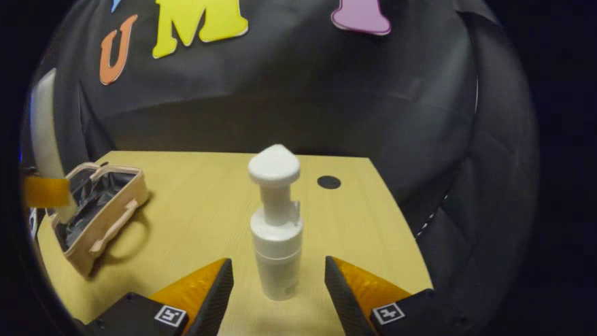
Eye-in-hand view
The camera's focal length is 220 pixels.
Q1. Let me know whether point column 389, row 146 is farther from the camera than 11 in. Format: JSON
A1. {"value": true}

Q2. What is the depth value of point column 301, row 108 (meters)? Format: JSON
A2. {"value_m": 0.64}

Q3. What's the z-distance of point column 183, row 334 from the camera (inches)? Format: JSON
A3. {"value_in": 2}

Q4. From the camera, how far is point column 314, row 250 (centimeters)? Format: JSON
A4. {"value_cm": 35}

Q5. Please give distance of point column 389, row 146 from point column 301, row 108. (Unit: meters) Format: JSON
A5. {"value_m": 0.31}

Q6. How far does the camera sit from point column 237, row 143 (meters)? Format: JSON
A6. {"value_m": 0.70}

